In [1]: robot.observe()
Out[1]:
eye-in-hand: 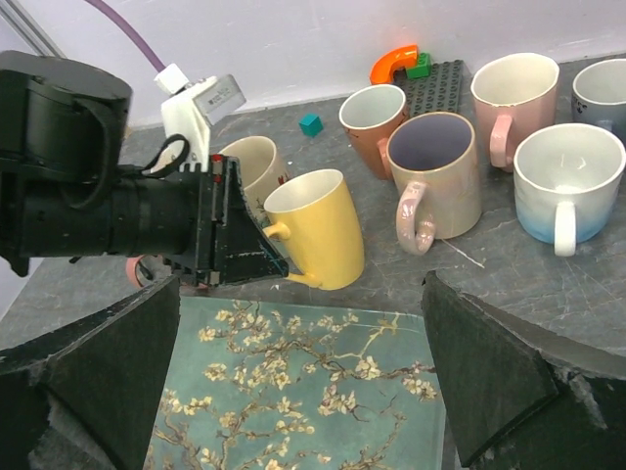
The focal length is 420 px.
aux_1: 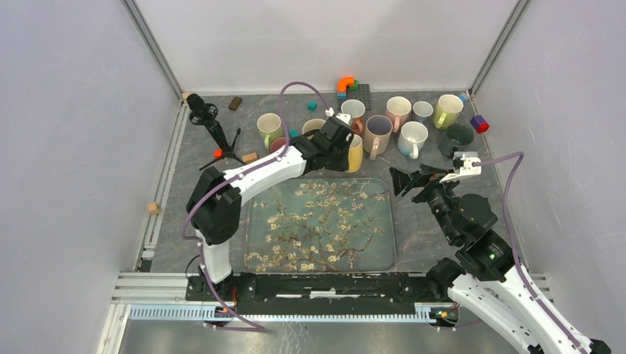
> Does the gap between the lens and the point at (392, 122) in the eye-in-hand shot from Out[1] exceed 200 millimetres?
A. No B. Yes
B
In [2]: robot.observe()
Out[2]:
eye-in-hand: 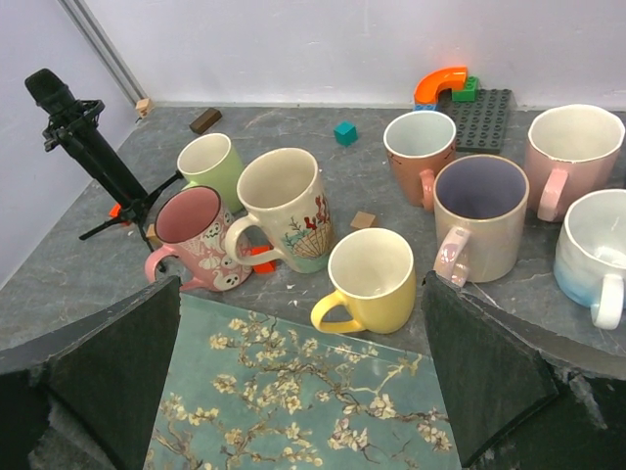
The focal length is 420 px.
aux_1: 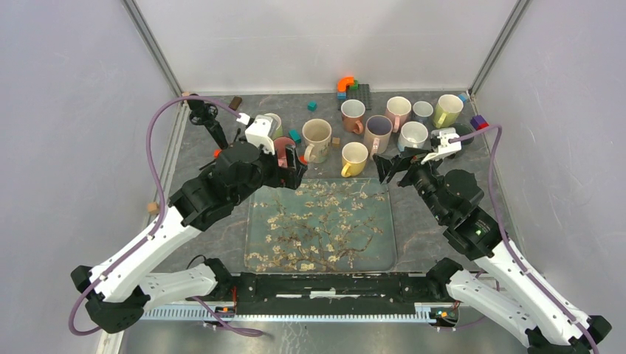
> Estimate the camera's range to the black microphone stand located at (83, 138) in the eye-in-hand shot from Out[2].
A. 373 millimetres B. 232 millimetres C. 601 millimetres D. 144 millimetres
C
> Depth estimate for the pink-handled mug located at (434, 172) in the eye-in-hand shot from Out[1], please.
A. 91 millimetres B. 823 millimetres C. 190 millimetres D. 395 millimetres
D
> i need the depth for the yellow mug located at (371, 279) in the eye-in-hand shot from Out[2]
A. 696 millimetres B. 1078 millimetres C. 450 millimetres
C
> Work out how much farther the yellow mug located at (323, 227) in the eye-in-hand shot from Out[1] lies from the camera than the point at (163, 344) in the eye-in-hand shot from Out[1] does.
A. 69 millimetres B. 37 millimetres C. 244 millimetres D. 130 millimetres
C
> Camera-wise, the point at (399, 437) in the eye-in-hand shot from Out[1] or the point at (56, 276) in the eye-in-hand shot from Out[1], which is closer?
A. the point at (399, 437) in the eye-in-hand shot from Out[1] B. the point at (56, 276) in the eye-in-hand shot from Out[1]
A
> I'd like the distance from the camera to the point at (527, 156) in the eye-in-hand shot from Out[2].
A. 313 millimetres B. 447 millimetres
B
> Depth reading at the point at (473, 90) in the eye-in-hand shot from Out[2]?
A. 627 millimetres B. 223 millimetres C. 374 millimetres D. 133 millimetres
A
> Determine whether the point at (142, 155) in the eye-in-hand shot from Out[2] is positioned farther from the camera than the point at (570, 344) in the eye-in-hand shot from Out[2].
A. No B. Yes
B
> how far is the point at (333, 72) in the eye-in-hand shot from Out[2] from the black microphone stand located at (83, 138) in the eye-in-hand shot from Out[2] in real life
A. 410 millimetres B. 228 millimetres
A
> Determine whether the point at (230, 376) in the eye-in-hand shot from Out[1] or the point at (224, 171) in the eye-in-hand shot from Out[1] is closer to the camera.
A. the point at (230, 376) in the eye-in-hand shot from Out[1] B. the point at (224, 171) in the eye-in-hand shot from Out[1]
B
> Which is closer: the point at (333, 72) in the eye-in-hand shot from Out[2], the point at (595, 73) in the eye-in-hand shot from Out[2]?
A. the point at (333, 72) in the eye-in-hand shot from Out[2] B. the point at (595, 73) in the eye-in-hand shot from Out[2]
B
